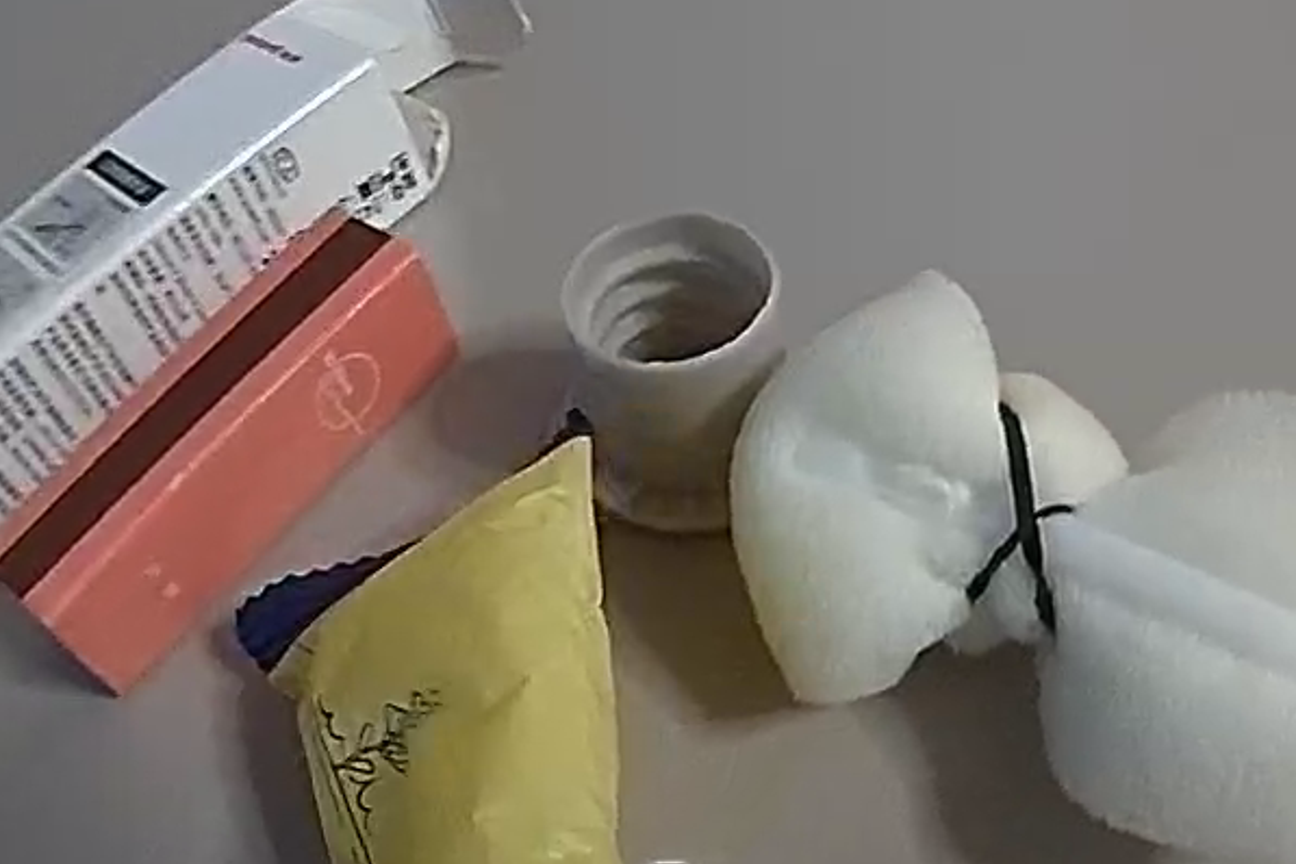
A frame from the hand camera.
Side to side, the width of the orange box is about 2.6 cm.
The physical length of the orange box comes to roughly 6.4 cm.
